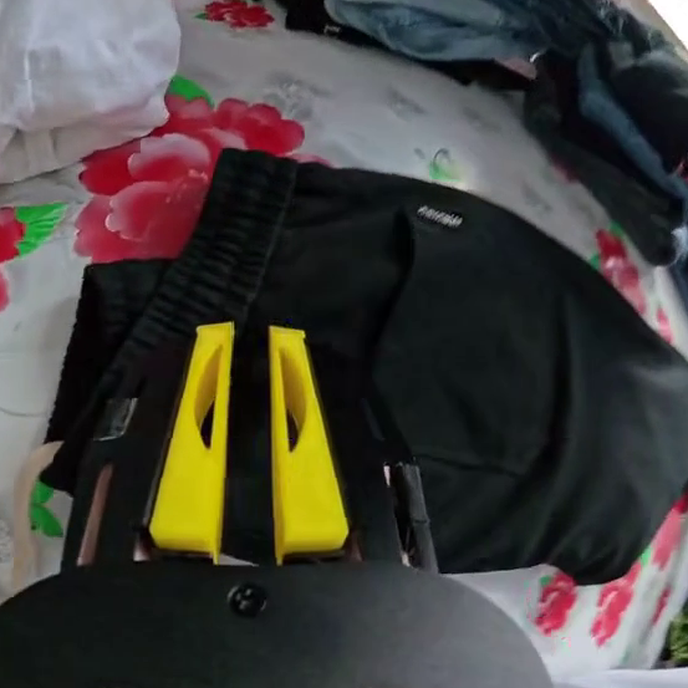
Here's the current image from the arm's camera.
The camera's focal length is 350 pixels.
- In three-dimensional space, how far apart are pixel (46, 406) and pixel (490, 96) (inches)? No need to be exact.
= 28
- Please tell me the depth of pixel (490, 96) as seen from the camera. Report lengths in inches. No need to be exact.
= 19
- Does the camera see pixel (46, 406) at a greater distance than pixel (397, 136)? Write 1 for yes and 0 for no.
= 0
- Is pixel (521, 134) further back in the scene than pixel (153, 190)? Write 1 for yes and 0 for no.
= 1
